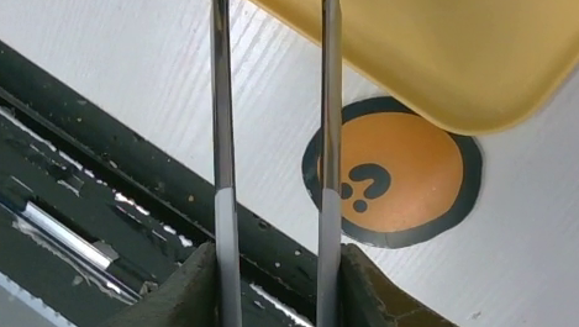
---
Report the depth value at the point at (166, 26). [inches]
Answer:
12
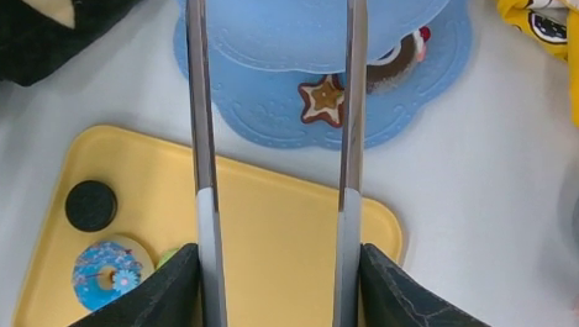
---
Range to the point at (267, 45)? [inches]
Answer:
14
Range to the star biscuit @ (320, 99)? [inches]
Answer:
18
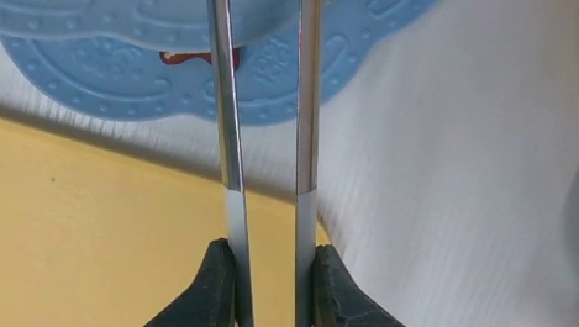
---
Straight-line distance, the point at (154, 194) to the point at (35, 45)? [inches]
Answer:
4
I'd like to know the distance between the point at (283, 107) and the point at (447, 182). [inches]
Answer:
4
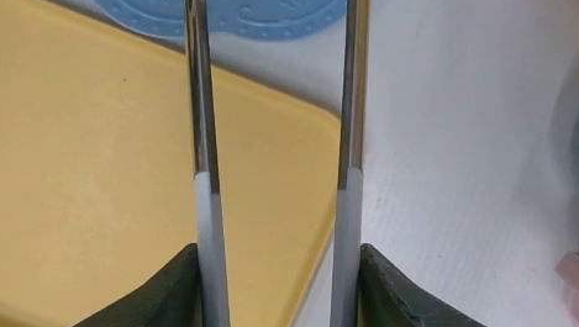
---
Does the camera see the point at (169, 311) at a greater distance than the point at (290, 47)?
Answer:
No
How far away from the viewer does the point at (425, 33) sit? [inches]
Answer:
13
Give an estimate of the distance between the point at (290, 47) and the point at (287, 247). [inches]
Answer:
5
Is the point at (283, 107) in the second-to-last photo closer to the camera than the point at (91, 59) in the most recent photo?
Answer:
Yes
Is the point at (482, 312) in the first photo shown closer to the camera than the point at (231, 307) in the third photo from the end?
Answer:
Yes
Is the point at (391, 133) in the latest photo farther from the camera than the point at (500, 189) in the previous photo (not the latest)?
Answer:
Yes
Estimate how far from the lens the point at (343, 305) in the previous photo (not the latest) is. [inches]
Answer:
4
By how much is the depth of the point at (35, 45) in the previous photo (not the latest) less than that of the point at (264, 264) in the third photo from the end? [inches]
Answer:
8
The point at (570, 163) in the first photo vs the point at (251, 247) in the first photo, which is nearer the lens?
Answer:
point at (570, 163) in the first photo
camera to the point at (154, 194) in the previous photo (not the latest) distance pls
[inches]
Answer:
11
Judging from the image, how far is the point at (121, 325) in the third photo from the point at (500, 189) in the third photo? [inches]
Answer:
9
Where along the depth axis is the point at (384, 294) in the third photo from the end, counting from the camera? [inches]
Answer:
4
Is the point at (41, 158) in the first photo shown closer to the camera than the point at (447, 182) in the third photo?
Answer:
No
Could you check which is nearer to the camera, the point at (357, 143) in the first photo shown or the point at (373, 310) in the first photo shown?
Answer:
point at (373, 310) in the first photo shown
